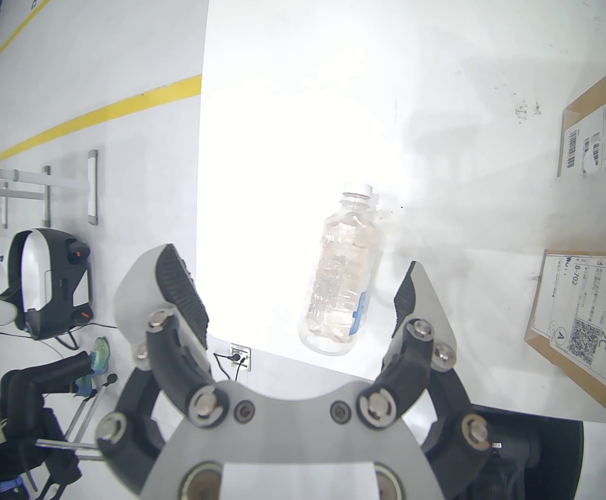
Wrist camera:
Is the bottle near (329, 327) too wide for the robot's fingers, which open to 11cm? Nope.
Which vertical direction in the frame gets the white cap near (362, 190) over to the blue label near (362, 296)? Down.
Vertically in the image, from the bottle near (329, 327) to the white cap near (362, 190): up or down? Up.
